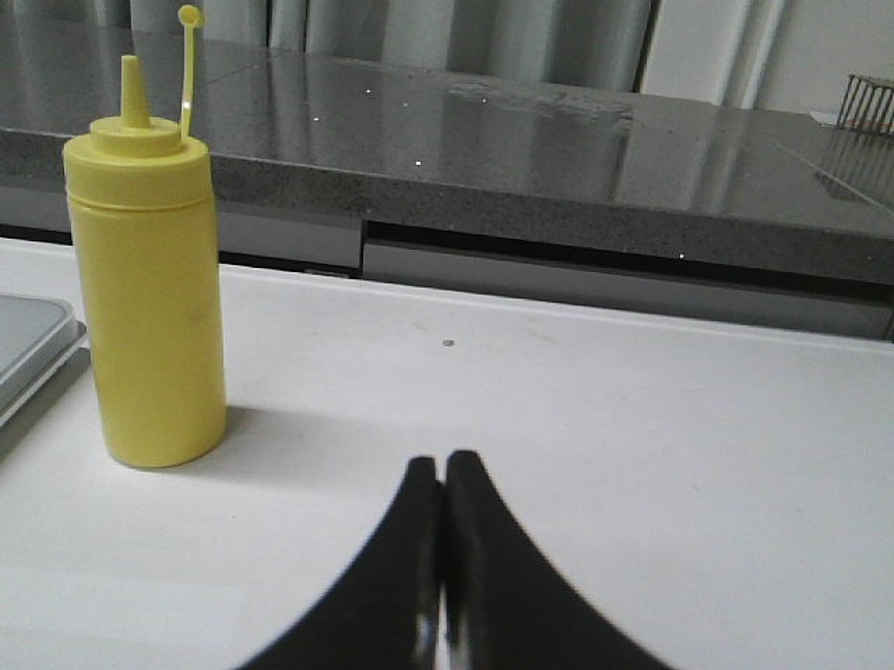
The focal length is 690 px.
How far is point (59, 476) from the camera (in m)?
0.346
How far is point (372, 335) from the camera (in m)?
0.509
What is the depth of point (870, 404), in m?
0.497
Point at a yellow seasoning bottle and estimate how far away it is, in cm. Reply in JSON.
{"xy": [137, 175], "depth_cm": 28.8}
